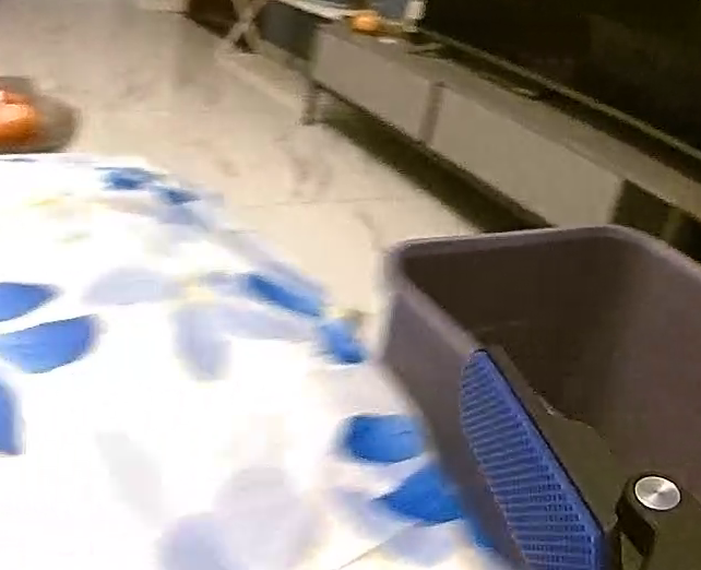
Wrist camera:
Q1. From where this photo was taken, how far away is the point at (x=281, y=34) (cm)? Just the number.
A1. 308.4

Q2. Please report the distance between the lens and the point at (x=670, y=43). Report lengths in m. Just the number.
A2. 1.450

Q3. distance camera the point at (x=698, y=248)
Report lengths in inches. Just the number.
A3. 53.9

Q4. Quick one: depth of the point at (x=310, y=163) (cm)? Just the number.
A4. 208.5

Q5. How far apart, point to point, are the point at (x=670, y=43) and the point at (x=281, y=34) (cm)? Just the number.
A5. 210.3

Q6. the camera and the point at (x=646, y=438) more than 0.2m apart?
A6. yes

